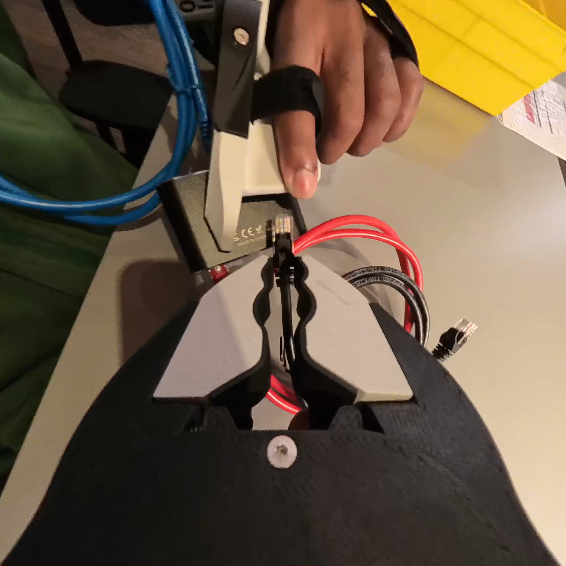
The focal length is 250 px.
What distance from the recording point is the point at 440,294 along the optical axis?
0.837ft

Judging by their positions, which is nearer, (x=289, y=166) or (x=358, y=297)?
(x=358, y=297)

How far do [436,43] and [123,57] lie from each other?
50.52 inches

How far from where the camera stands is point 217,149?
0.377ft

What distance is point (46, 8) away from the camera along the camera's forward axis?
15.77 inches

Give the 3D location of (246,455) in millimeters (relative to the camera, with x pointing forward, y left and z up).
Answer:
(50, 7, -33)

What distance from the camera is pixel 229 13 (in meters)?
0.101

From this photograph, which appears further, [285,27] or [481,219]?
[481,219]

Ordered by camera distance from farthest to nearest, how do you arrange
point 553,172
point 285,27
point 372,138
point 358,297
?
1. point 553,172
2. point 372,138
3. point 285,27
4. point 358,297

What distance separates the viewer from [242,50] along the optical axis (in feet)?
0.342

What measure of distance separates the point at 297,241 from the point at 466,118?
1.289 ft

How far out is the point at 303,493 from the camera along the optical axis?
0.045 m

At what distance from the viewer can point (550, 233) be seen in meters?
0.345

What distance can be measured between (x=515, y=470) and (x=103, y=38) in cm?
170.1

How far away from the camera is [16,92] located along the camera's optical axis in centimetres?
16.9

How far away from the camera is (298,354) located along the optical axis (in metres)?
0.077

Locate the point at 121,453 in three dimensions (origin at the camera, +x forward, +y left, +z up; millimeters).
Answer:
(55, 34, -36)

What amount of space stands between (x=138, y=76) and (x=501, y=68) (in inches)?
18.63

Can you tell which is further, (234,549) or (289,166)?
(289,166)

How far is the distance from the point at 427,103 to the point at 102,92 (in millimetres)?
420

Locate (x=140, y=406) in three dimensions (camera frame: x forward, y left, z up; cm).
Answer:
(6.3, 3.5, -3.0)

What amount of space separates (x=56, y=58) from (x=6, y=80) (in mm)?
1300

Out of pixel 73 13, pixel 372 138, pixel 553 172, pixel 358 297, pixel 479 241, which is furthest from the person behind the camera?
pixel 73 13
